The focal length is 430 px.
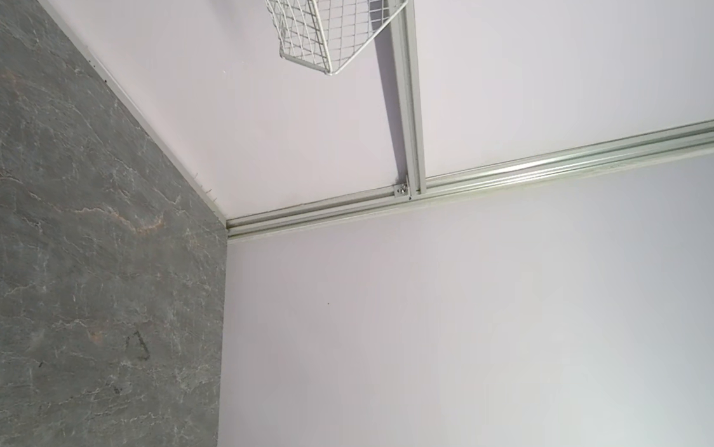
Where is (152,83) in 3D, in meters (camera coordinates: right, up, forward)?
(-0.295, 0.185, 0.604)

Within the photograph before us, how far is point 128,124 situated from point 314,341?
0.45 m

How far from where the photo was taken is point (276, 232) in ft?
2.90

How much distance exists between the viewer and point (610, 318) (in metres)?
0.72

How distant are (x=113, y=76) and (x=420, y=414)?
0.66m

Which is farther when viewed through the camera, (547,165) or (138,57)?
(547,165)

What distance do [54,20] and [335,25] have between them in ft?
1.08

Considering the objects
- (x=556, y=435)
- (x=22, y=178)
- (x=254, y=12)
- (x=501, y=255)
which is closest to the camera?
(x=22, y=178)

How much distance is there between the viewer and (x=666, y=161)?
82.9 centimetres

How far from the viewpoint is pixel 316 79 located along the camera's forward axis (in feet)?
2.13

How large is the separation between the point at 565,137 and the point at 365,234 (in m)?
0.37

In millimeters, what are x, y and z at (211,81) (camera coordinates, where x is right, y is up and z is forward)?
(-213, 190, 621)

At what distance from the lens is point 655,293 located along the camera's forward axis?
734 millimetres

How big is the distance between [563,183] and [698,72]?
0.732 ft

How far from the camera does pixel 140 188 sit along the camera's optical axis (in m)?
0.58

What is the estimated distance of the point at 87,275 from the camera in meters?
0.44

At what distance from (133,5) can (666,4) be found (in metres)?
0.66

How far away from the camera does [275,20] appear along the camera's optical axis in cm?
41.4

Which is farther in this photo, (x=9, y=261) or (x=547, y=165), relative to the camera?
(x=547, y=165)

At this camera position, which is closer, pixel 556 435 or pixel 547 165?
pixel 556 435

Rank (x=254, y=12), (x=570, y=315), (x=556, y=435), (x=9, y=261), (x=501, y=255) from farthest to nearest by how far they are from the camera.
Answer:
1. (x=501, y=255)
2. (x=570, y=315)
3. (x=556, y=435)
4. (x=254, y=12)
5. (x=9, y=261)

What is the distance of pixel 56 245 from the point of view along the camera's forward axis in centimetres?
40.6

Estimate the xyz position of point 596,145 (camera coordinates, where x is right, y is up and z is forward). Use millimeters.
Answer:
(412, 120, 827)
